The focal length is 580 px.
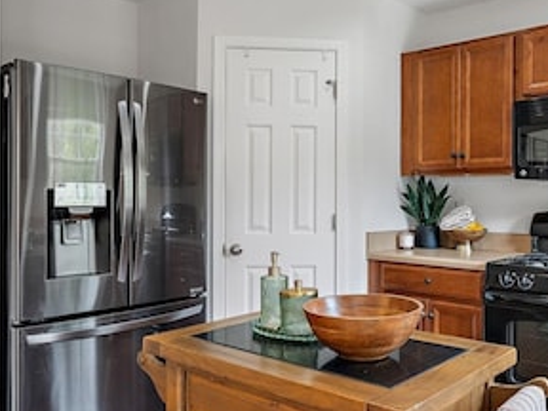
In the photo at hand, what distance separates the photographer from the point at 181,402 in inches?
61.0

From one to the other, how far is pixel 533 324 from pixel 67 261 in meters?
2.08

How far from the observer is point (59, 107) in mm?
2578

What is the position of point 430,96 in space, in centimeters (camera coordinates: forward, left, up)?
(329, -93, 65)

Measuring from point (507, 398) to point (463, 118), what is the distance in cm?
214

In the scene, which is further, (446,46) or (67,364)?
(446,46)

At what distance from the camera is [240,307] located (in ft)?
10.6

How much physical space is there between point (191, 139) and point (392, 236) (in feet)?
4.37

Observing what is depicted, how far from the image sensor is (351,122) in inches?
127

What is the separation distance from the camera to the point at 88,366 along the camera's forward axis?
2.71 meters

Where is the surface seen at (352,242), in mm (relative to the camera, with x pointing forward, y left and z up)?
(3229, -457, -208)

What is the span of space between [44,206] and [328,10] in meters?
1.79

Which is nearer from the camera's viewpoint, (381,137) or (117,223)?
(117,223)

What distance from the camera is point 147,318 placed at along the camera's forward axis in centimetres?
286

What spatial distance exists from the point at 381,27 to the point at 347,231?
1.23 m

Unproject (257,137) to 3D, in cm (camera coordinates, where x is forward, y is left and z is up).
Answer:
(324, 7, 38)

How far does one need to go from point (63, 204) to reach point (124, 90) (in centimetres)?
58

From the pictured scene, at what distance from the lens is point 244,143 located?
10.6ft

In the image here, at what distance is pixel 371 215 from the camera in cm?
333

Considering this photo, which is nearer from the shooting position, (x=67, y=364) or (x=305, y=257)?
(x=67, y=364)

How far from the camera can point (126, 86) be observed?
9.04ft
